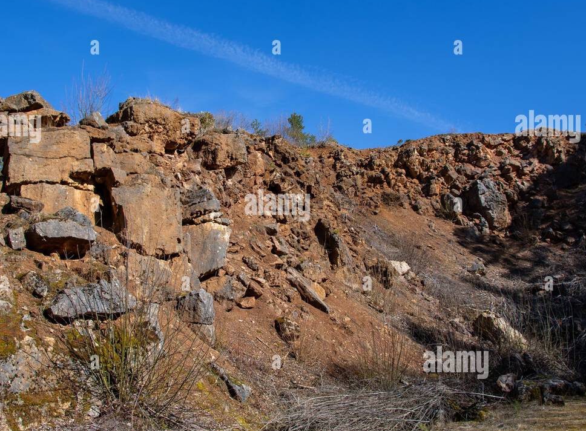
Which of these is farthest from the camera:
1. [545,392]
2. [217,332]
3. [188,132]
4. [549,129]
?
[549,129]

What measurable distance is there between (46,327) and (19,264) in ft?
3.47

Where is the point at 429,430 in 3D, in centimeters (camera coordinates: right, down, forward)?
(147, 232, 564)

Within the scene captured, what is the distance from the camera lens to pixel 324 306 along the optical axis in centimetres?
1012

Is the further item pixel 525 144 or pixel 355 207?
pixel 525 144

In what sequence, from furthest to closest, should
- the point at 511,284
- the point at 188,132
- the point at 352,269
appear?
the point at 511,284, the point at 352,269, the point at 188,132

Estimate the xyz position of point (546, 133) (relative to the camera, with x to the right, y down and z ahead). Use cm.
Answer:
(995, -321, 2115)

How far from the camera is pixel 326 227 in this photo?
12417 mm

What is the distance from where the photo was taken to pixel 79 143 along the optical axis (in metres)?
7.79

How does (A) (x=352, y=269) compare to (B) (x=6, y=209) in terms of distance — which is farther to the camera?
(A) (x=352, y=269)

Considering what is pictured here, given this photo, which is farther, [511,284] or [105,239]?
[511,284]

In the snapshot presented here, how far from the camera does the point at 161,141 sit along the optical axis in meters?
9.77

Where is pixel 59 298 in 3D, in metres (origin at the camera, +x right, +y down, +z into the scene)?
(-2.42, 0.86, 5.36)

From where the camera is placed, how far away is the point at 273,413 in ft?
21.3

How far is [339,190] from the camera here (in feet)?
59.5

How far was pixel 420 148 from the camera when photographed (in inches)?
803

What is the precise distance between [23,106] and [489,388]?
774cm

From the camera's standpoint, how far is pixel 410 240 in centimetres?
1718

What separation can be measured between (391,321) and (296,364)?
3724 mm

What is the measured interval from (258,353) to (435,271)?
9098 millimetres

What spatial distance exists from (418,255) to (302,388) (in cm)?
944

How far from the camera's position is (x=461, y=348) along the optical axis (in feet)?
31.7

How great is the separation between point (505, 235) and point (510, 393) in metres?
13.6
